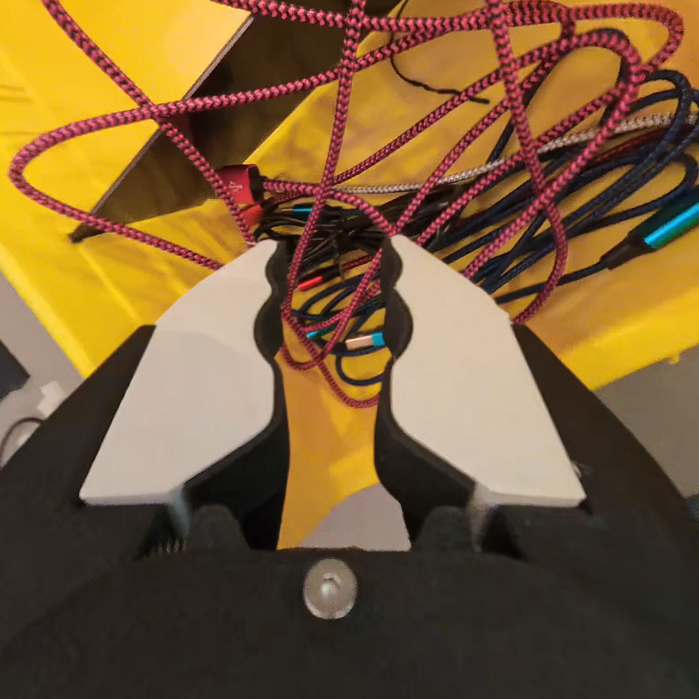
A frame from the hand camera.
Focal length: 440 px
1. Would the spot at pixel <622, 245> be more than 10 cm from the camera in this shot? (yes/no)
yes
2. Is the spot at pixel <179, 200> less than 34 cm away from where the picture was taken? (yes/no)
yes
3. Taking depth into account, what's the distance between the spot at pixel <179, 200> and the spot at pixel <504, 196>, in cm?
13.8
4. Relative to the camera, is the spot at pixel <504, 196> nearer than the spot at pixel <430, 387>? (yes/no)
no
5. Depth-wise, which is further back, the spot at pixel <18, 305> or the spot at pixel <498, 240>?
spot at pixel <18, 305>
